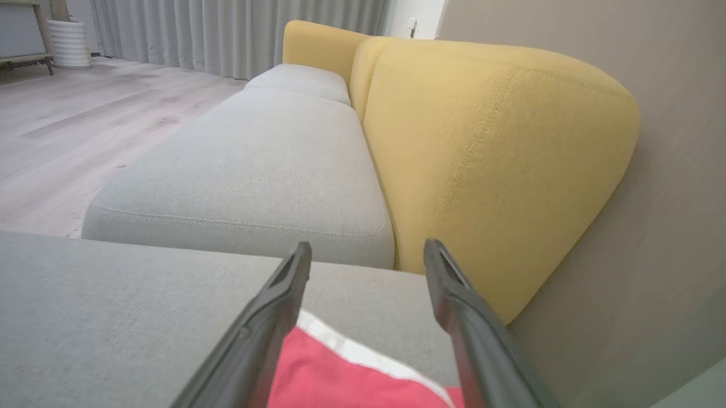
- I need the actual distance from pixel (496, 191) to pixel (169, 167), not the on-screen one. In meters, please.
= 0.59
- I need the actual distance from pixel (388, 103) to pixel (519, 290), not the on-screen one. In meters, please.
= 0.68
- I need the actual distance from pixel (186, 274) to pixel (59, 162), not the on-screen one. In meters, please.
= 1.35
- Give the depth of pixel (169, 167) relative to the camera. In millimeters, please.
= 531
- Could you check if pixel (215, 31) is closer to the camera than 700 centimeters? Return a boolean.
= True
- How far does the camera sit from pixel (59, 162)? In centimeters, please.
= 110
